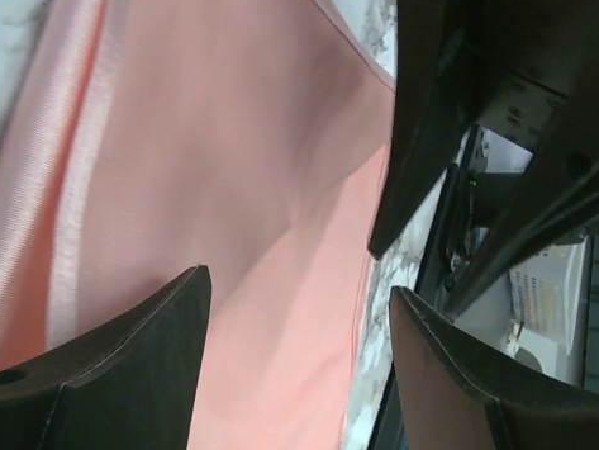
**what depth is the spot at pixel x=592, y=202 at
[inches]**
Estimated at 7.4 in.

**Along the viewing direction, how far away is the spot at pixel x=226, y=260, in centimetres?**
Maybe 20.6 cm.

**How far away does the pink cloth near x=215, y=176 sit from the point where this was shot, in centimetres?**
19.9 cm from the camera.

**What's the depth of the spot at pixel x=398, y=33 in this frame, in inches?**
I'd say 6.7 in.

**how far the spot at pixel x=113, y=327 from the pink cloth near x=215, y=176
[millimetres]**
Looks like 99 mm.

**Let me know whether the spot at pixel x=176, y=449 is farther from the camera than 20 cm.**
No

